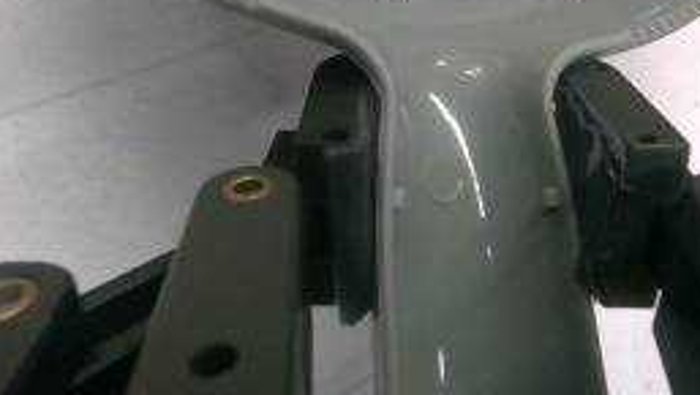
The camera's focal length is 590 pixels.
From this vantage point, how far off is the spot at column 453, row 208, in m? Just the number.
0.090

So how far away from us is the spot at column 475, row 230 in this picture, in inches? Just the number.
3.5

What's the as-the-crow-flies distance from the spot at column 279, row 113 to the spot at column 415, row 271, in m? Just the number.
0.082

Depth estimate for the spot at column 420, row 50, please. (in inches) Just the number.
3.9

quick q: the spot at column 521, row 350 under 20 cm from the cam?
yes

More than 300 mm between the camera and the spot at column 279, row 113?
no

